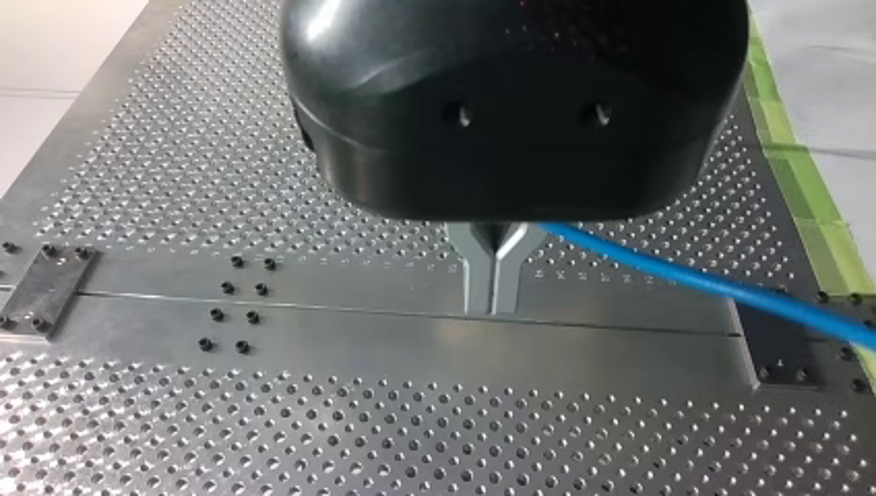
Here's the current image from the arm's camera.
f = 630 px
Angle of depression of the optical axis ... 48°
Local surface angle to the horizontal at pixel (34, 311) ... 1°
